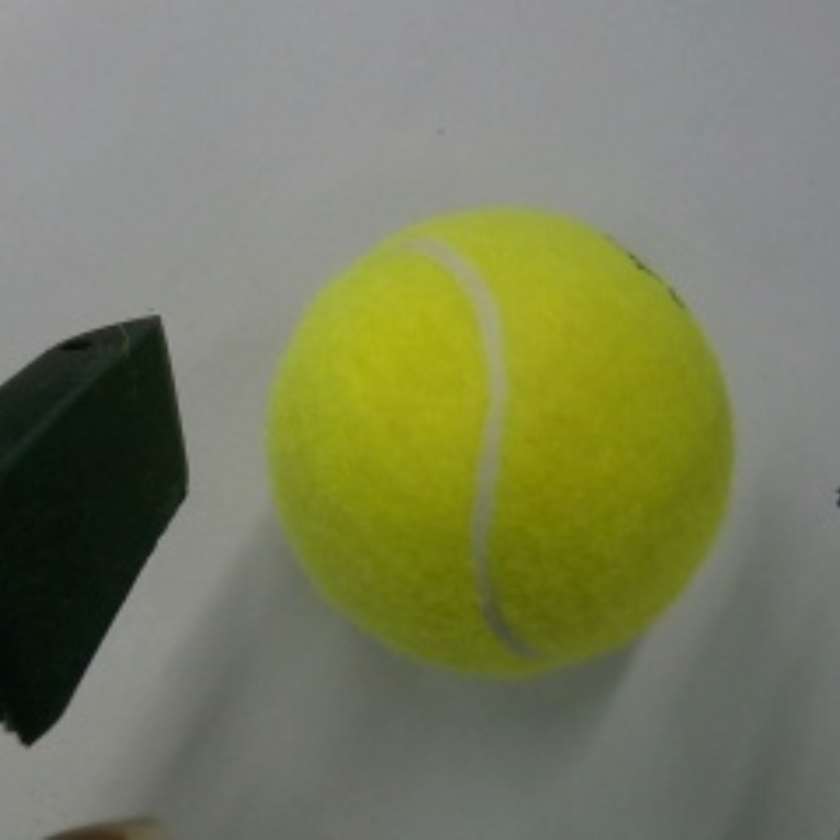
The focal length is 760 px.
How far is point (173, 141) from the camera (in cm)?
15.6
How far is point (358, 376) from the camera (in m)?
0.085
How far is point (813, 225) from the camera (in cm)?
16.6
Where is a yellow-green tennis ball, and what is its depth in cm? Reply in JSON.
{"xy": [502, 418], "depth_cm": 8.1}
